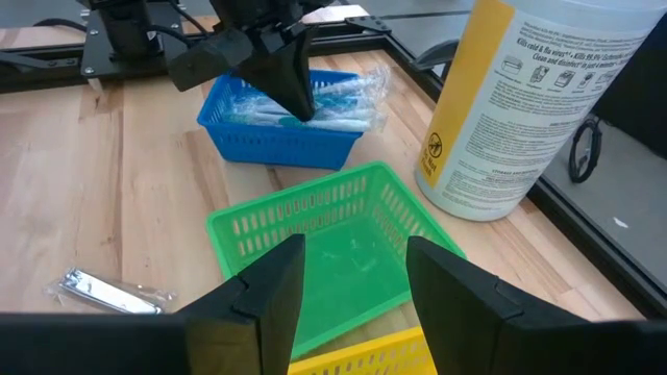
Measured from the fingertips, the green bin located at column 334, row 250 is seven inches away.
Taken left-right from the claw, the silver tube located at column 109, row 294 is located seven inches to the left.
Going by the hand-eye camera, the hand must shift toward the silver tube located at column 109, row 294 down.
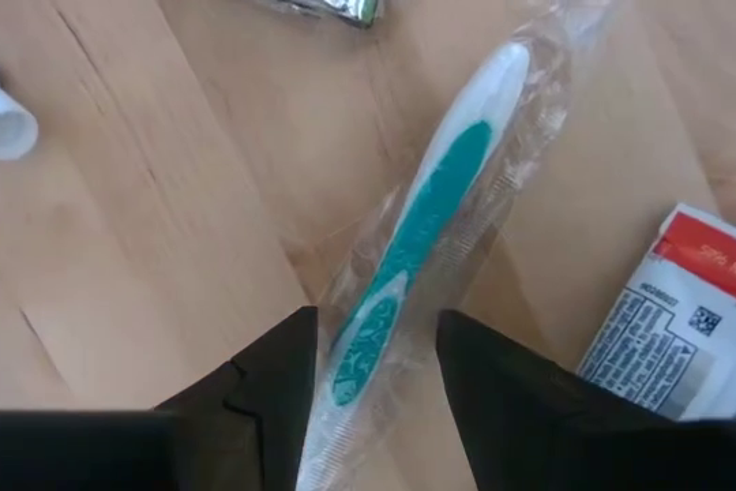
Measured from the fingertips, the wrapped teal-and-white toothbrush located at column 425, row 233 is one inch away.
Taken left-right from the claw, the toothpaste tube located at column 697, row 314 is located two inches to the right.
Going by the hand-eye camera, the hand must shift toward the toothpaste tube located at column 697, row 314 up.
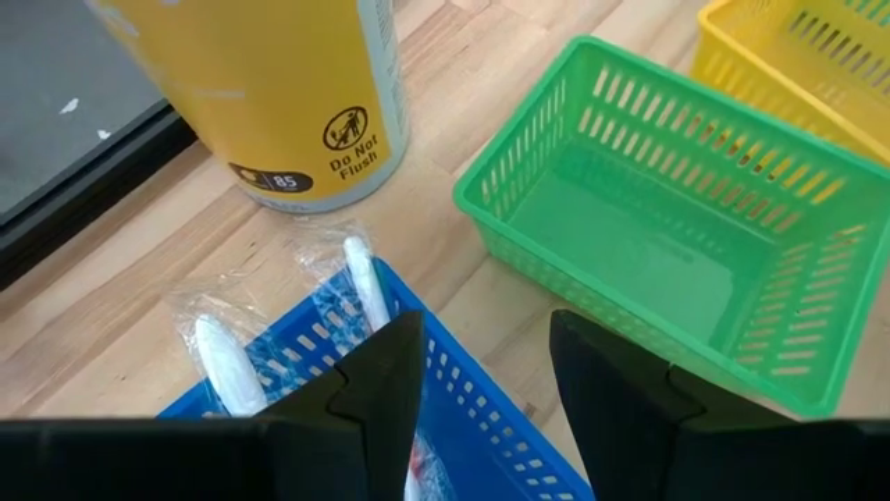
Measured from the fingertips, the white-and-yellow canister located at column 301, row 96 is five inches away.
Taken left-right from the claw, the green bin located at column 683, row 251 is located four inches to the right.
Going by the hand-eye camera, the hand must shift toward the blue bin located at column 477, row 426 down.
